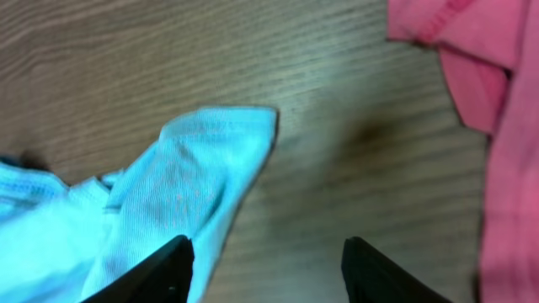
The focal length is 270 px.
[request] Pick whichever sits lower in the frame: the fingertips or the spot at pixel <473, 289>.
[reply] the spot at pixel <473, 289>
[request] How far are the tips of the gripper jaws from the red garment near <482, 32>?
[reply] about 0.13 meters
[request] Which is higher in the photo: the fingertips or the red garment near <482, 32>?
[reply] the red garment near <482, 32>
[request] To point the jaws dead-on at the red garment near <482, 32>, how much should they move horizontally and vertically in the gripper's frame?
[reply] 0.09 meters to the right and 0.07 meters up
